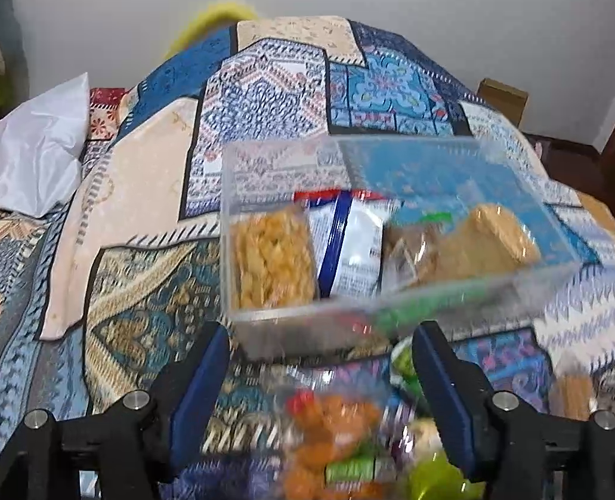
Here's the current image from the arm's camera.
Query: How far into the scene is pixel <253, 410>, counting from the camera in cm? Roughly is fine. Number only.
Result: 22
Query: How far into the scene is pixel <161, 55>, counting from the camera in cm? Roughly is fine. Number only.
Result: 120
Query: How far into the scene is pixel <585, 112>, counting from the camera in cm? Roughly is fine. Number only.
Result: 153
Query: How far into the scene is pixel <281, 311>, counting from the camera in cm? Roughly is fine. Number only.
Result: 20
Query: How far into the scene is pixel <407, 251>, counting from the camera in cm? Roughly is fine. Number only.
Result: 25
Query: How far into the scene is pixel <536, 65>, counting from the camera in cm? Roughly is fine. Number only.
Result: 134
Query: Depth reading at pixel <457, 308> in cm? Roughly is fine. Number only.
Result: 24
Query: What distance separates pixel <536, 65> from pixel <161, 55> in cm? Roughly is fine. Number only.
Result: 167
